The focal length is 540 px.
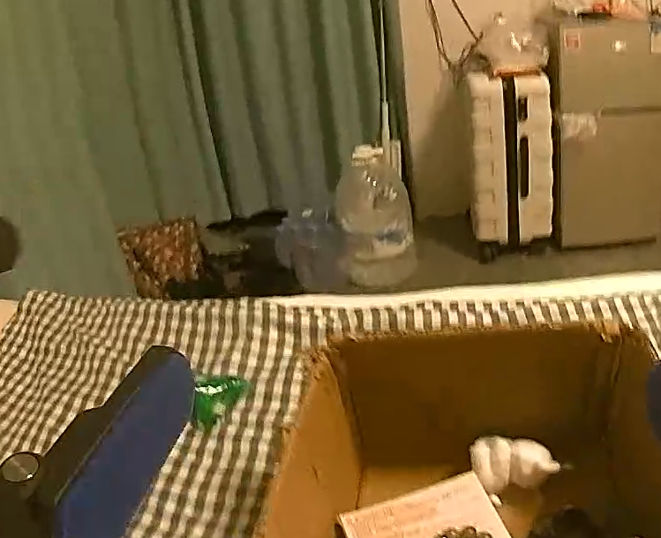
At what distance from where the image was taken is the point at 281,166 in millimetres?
2245

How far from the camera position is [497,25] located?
1630mm

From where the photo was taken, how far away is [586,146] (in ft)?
5.099

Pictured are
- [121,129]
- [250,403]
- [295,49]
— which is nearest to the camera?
[250,403]

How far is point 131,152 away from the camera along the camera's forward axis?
5.894 ft

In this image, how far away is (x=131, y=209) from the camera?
1825mm

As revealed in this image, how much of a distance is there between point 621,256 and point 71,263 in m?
1.720

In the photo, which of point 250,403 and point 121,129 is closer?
point 250,403

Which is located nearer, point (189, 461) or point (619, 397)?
point (619, 397)

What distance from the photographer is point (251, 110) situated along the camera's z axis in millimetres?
2161

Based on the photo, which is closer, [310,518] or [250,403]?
[310,518]

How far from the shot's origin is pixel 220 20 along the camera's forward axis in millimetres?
1980

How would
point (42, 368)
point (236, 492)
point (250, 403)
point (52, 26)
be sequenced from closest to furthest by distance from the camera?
1. point (236, 492)
2. point (250, 403)
3. point (42, 368)
4. point (52, 26)

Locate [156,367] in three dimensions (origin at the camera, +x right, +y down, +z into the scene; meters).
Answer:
(-0.035, 0.020, 0.104)

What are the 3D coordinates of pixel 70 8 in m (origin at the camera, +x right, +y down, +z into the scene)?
(-0.812, -0.730, 1.365)

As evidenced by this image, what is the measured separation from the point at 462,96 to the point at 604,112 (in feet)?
1.902

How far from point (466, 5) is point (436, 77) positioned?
0.966 feet

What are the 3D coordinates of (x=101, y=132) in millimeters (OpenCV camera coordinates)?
(-752, -410, 1621)

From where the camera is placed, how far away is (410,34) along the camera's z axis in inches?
73.18

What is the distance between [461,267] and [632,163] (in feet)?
2.217

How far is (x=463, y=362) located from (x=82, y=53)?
1571 mm

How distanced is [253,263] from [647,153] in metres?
1.397

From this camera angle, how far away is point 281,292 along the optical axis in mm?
1748
